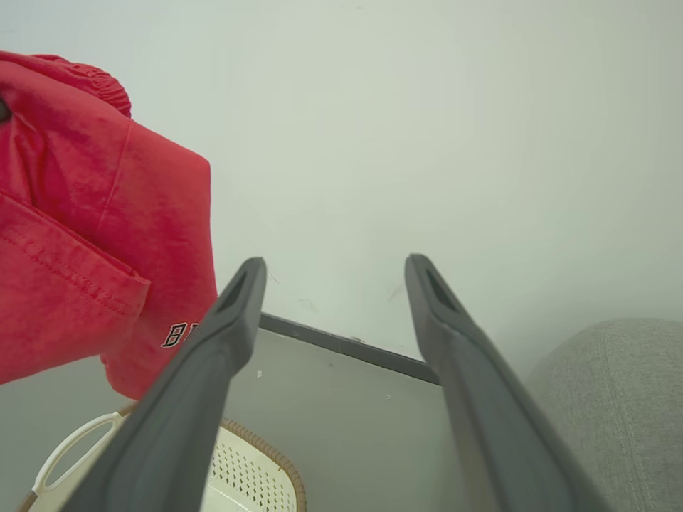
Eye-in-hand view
- Is the surface at (558, 239) at less than 8 inches from the camera?
- No
- Quick one: depth of the surface at (347, 454) in inches? A rough figure will do. Reply in plain English.
- About 22 inches from the camera.
- Work out how far the surface at (485, 66) is from the camera's viewpoint. (Unit: inches) A rough figure will do. Reply in plain English.
- I'd estimate 15 inches.
- Which is closer to where the photo was taken from, the surface at (629, 28) or the surface at (386, 89)? Reply in plain English.
- The nearer one is the surface at (629, 28).
